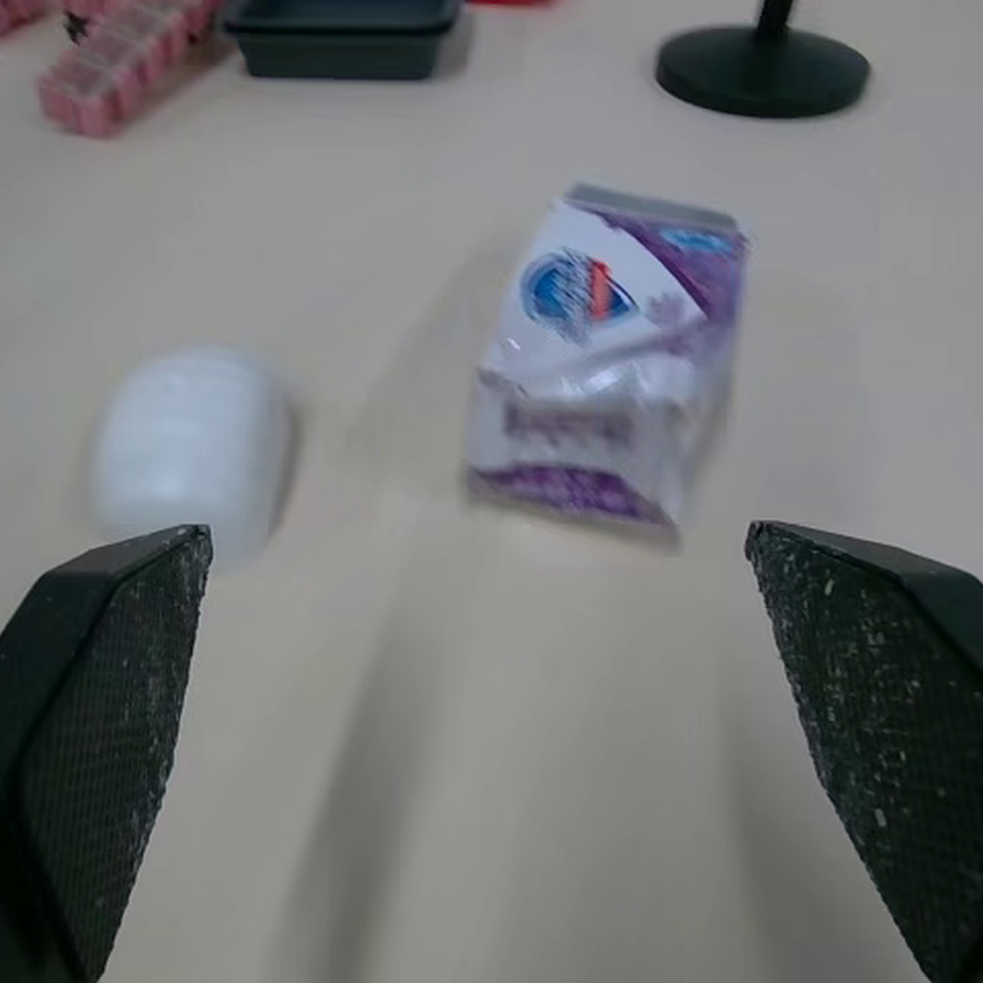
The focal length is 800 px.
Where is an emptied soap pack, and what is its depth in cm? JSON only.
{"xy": [607, 363], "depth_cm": 18.0}
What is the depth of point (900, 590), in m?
0.074
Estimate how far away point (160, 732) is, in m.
0.083
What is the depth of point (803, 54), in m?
0.363
